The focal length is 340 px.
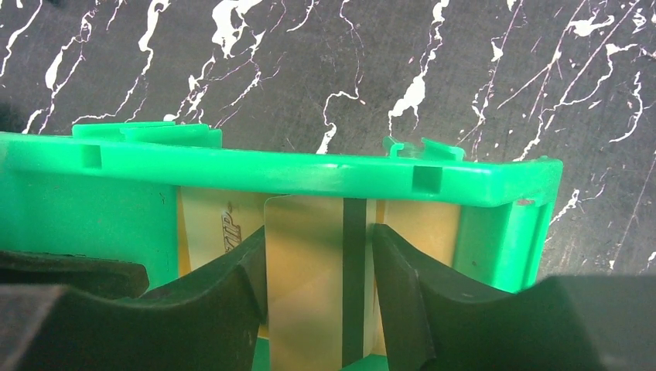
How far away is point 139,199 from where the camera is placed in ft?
0.457

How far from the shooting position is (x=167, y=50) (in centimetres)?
21.8

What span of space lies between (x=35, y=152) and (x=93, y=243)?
0.045m

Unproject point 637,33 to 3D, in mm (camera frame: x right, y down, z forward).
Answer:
(164, -83, 177)

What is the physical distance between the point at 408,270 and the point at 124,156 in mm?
82

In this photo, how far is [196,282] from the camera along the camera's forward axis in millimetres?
84

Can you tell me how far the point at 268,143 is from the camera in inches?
7.90

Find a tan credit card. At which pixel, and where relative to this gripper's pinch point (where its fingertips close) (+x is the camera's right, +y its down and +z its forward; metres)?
[305, 310], offset (-0.001, 0.031, -0.016)

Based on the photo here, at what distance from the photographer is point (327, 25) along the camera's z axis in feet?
0.666

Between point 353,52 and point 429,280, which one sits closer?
point 429,280

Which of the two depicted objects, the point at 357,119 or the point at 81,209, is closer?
the point at 81,209

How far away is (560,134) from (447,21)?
0.088 metres

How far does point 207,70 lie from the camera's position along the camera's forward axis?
0.212 meters

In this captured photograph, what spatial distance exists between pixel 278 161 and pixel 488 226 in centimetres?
8.3

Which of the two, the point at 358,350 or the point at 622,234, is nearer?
the point at 358,350

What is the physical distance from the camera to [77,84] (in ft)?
0.741

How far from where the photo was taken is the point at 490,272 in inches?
4.83

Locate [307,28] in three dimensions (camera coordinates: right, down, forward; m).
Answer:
(-0.013, -0.099, 0.205)
